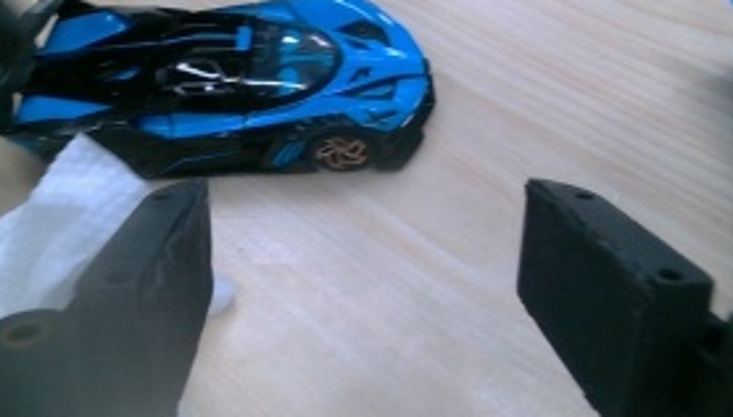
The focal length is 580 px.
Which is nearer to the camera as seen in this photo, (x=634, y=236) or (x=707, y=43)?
(x=634, y=236)

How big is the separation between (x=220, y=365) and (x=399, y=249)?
64mm

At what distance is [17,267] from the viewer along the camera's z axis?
121 mm

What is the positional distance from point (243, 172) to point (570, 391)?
0.12 metres

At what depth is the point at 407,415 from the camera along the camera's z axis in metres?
0.15

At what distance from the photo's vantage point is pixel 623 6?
23.4cm

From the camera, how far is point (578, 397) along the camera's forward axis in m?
0.16

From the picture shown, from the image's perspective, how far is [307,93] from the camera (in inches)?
7.30

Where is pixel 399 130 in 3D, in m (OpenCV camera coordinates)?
(0.010, -0.025, 0.185)

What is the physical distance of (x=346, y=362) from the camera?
0.534ft

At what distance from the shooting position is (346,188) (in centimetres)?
19.3

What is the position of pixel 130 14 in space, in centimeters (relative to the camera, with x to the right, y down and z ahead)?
(-8.8, -7.2, 20.3)

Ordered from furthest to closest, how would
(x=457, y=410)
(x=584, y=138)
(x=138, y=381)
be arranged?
1. (x=584, y=138)
2. (x=457, y=410)
3. (x=138, y=381)

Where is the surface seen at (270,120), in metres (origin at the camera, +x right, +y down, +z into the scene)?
(-0.031, -0.028, 0.181)

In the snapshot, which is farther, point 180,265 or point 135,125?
point 135,125

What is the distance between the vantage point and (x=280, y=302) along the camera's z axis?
173 mm

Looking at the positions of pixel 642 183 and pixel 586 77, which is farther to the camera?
pixel 586 77

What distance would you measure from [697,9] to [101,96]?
0.743 feet

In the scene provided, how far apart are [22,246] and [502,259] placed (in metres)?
0.13

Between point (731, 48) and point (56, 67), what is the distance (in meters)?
0.24

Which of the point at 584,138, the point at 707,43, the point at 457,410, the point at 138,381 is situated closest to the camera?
the point at 138,381

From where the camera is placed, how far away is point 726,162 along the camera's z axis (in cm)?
19.3
